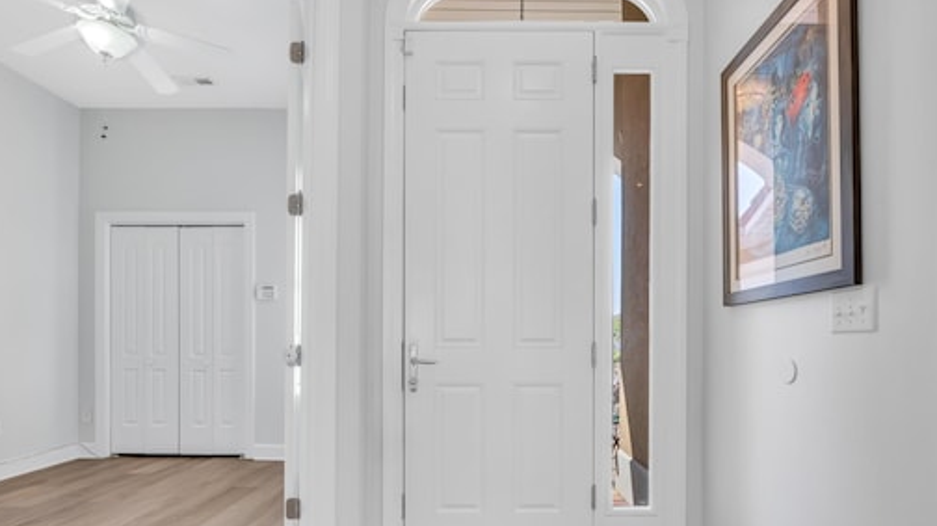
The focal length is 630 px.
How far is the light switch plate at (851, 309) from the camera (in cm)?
161.4
